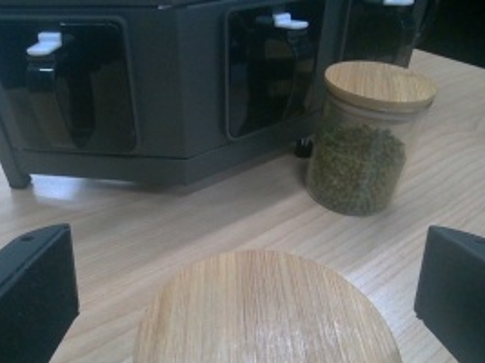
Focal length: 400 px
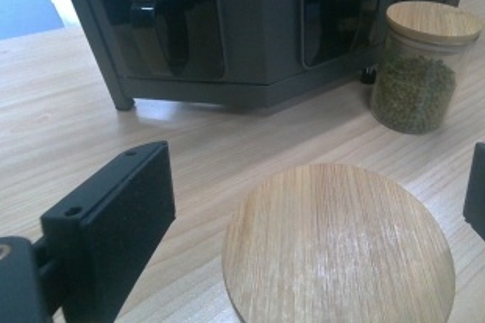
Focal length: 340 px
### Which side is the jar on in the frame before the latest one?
Right.

